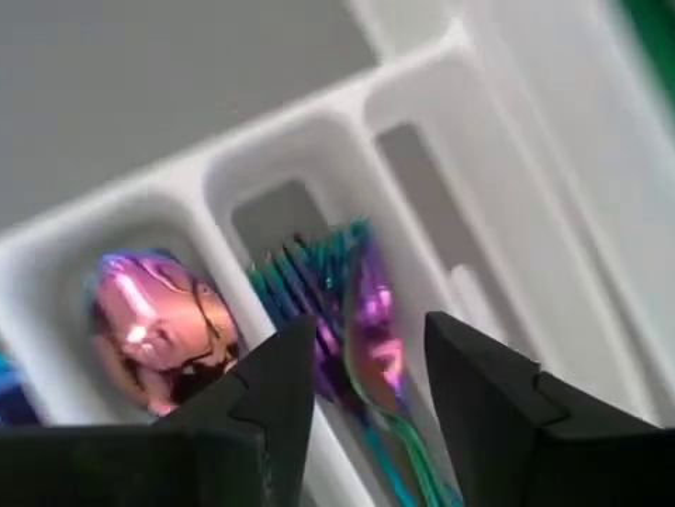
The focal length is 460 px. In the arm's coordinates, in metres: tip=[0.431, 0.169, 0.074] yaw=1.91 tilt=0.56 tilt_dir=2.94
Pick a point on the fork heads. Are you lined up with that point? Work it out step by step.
Fork heads: pixel (346, 313)
Where the gripper would land: (298, 329)
Offset right in the image ≈ 0.011 m
Offset up in the image ≈ 0.006 m
Image right, in the arm's axes = (cos(yaw), sin(yaw)) = (cos(1.91), sin(1.91)) = (-0.333, 0.943)
Image up, in the arm's axes = (-sin(yaw), cos(yaw)) = (-0.943, -0.333)
Move = offset right × image right + offset up × image up = 0.011 × (-0.333, 0.943) + 0.006 × (-0.943, -0.333) = (-0.009, 0.008) m
Target = tip + move = (0.431, 0.169) + (-0.009, 0.008) = (0.422, 0.177) m
Distance to move = √((-0.009)² + 0.008²) = 0.012 m
Lined up (within 0.02 m)? 0.012 < 0.02, so yes
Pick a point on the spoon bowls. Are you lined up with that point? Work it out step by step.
Spoon bowls: pixel (152, 317)
Where the gripper would land: (298, 329)
Offset right in the image ≈ -0.053 m
Offset up in the image ≈ 0.005 m
Image right, in the arm's axes = (cos(yaw), sin(yaw)) = (cos(1.91), sin(1.91)) = (-0.333, 0.943)
Image up, in the arm's axes = (-sin(yaw), cos(yaw)) = (-0.943, -0.333)
Move = offset right × image right + offset up × image up = -0.053 × (-0.333, 0.943) + 0.005 × (-0.943, -0.333) = (0.013, -0.052) m
Target = tip + move = (0.431, 0.169) + (0.013, -0.052) = (0.444, 0.117) m
Distance to move = √(0.013² + (-0.052)²) = 0.054 m
Lined up (within 0.02 m)? 0.054 ≥ 0.02, so no
